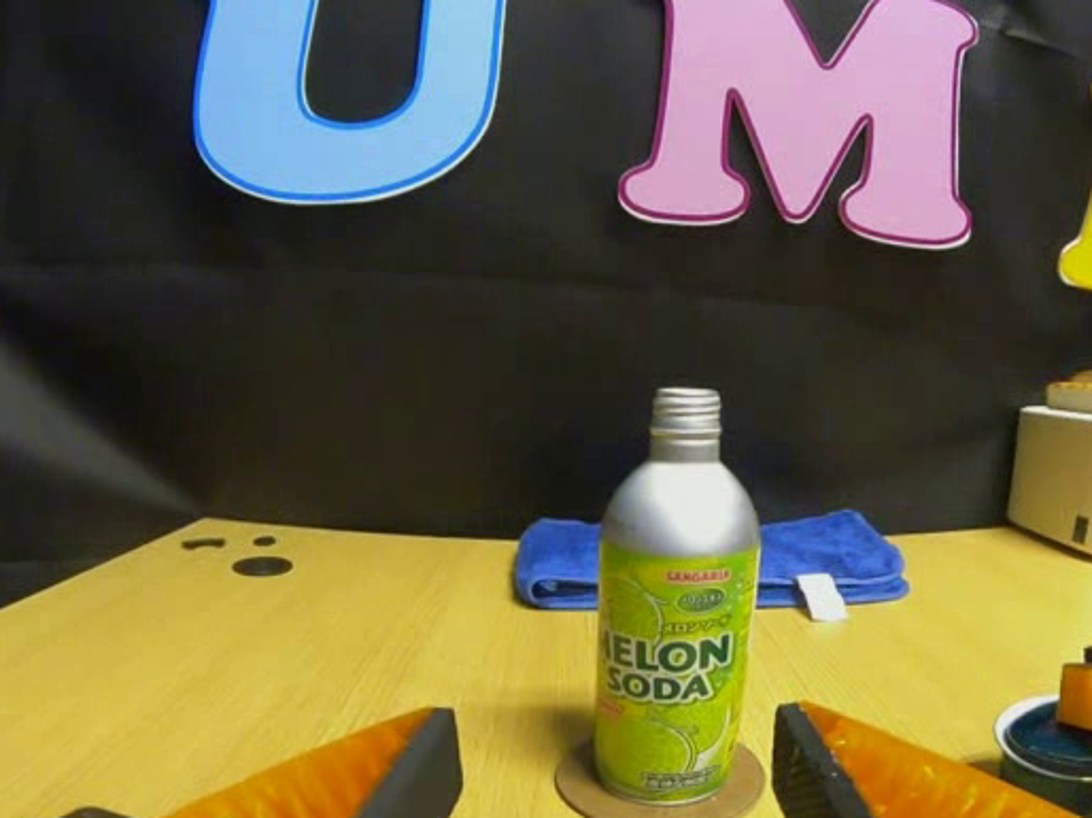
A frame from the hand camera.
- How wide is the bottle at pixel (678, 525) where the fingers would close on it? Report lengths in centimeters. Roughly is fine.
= 5
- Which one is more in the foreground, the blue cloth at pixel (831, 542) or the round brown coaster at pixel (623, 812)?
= round brown coaster
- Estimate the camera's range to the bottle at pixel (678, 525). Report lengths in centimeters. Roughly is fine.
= 23
